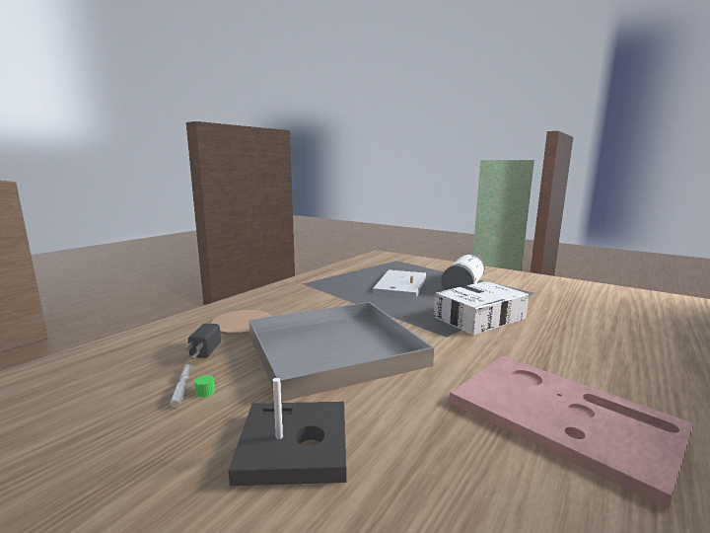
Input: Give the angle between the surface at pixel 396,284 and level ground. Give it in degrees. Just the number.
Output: 2
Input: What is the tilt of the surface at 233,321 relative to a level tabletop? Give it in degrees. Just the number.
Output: 0
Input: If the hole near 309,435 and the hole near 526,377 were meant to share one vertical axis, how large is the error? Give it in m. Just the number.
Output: 0.244
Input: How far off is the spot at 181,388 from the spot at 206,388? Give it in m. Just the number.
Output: 0.026
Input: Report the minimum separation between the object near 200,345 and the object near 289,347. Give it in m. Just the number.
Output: 0.039
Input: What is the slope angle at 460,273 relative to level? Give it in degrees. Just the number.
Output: 89
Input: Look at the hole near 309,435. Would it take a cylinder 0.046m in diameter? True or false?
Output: False
